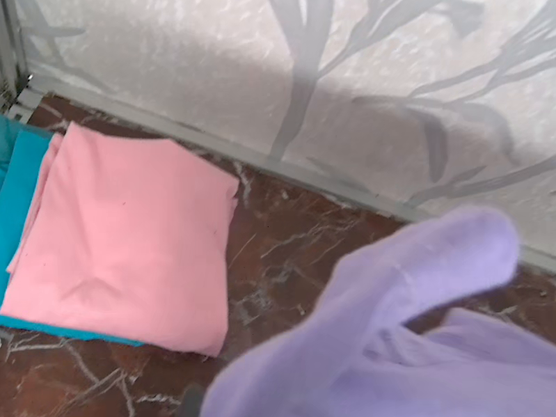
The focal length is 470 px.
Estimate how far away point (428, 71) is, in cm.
51.1
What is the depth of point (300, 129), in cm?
62.6
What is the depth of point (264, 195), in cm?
61.9
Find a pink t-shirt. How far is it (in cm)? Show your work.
Position in the image: (122, 260)
Edge pixels: (110, 334), (149, 139)
Size in the image = √((149 - 110)² + (334 - 139)²) = 199 px
Real size ≈ 20.0 cm
Depth = focal length · real size / size in the image = 470 · 20.0 / 199 = 47.2 cm
